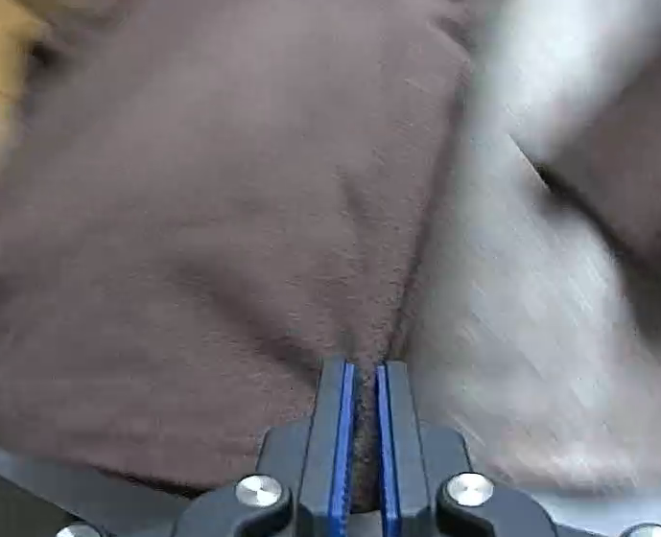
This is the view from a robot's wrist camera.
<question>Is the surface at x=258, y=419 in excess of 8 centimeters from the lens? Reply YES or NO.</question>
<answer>YES</answer>
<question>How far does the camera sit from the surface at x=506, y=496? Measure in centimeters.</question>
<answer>7.9 centimeters</answer>
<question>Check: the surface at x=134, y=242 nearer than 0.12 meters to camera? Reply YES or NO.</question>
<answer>NO</answer>
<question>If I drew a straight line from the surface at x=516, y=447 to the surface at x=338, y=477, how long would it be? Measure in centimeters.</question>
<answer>14.3 centimeters</answer>
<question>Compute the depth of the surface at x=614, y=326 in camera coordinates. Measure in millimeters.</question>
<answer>203 millimeters</answer>
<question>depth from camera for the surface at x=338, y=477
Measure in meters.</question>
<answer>0.091 meters</answer>
